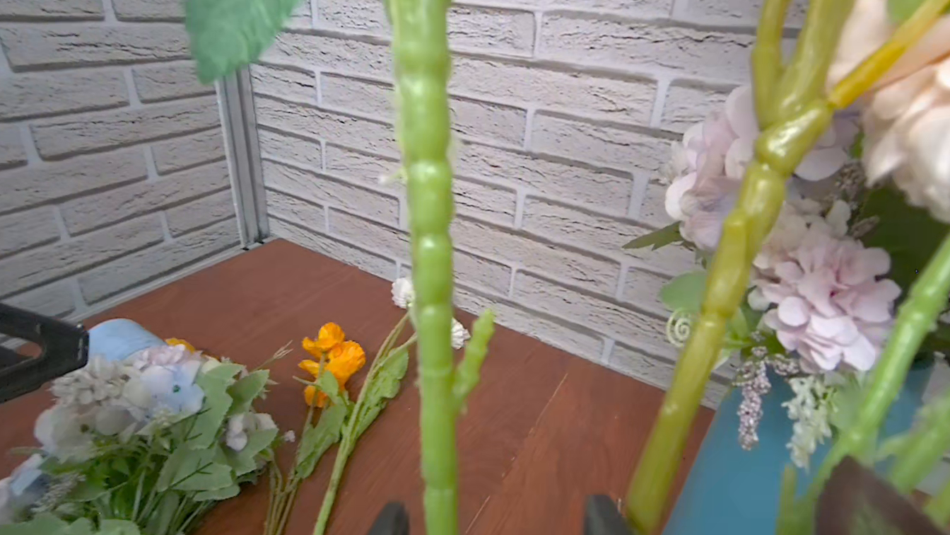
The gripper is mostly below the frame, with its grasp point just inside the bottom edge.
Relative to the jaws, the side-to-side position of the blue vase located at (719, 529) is 14 centimetres to the right.
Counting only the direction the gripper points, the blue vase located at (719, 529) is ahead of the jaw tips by 12 centimetres.
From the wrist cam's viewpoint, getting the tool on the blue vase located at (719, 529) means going down.
